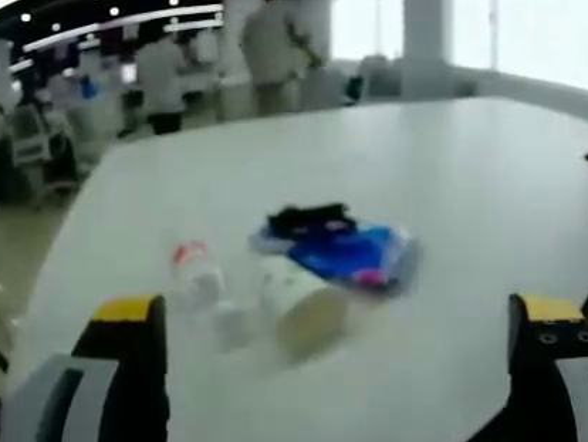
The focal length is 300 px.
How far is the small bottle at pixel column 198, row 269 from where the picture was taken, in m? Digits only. 0.332
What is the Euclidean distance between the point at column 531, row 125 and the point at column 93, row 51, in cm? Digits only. 396.5
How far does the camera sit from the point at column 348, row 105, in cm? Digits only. 252.4
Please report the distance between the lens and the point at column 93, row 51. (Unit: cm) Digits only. 246.1
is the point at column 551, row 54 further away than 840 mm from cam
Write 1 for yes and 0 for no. 1
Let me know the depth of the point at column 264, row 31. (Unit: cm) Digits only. 189.8
